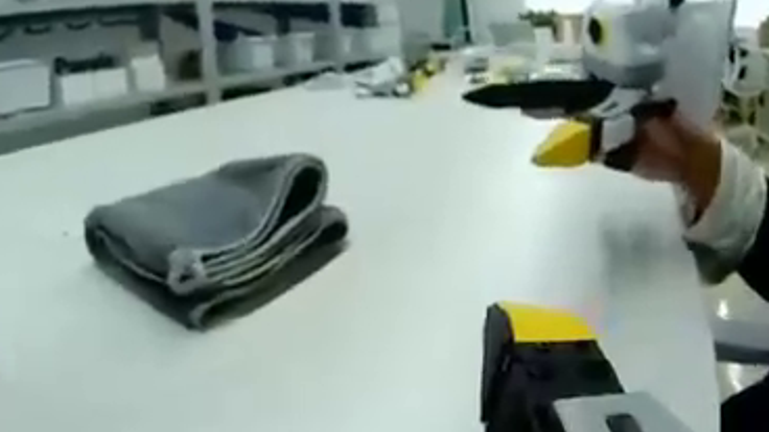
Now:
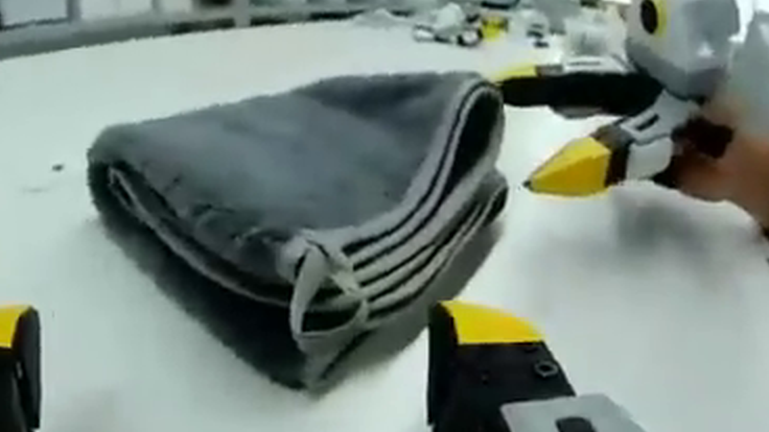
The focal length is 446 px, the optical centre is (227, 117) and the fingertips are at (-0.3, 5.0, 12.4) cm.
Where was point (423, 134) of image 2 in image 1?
[269, 193]
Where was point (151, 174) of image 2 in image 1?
[117, 228]
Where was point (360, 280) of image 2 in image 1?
[213, 270]
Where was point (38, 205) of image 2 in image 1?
[48, 259]
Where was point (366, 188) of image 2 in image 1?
[231, 227]
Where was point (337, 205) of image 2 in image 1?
[211, 237]
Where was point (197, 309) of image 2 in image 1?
[158, 304]
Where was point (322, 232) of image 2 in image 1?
[196, 249]
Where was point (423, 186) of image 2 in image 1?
[263, 223]
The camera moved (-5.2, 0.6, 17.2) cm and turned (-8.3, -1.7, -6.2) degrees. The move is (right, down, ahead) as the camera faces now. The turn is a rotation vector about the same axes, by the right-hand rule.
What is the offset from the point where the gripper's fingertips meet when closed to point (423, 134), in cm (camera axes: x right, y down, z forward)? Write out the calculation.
Match in image 1: (269, 193)
Lens distortion: too large to triangulate
Depth ≈ 19.6 cm
Right of the camera ≈ 9.2 cm
Down from the camera ≈ 0.8 cm
From the fingertips = (right, down, depth) - fingertips = (9.2, 0.8, 19.6) - (-0.3, 5.0, 12.4) = (9.5, -4.2, 7.2) cm
If I closed now, would that point be between the fingertips? no
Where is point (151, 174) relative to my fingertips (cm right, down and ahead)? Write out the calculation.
Match in image 1: (117, 228)
Lens distortion: too large to triangulate
Depth ≈ 17.6 cm
Right of the camera = (x - centre x) · depth / focal length = (151 - 227) · 17.6 / 446 = -3.0 cm
Down from the camera = (y - centre y) · depth / focal length = (174 - 117) · 17.6 / 446 = 2.2 cm
From the fingertips = (right, down, depth) - fingertips = (-3.0, 2.2, 17.6) - (-0.3, 5.0, 12.4) = (-2.7, -2.8, 5.2) cm
If I closed now, would that point be between the fingertips? no
